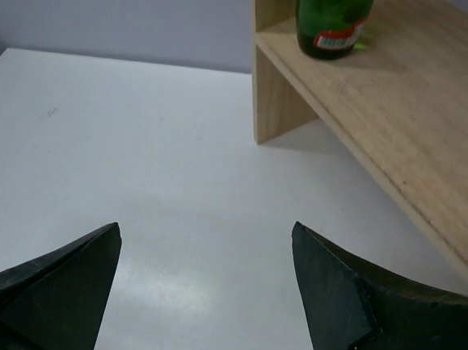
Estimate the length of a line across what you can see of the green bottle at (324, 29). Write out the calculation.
Real span ≈ 6.0 cm
Edge pixels: (297, 29), (361, 29)
Apparent span = 361 − 297 = 64 px
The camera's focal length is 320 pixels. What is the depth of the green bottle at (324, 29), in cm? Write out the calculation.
Depth = focal length × real span ÷ apparent span = 320 × 6.0 ÷ 64 = 30.0 cm
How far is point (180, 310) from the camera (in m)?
0.430
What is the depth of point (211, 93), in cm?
62.0
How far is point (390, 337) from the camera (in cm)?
6.3
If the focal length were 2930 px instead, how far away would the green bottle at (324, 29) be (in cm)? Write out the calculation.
Depth = focal length × real span ÷ apparent span = 2930 × 6.0 ÷ 64 = 274.7 cm
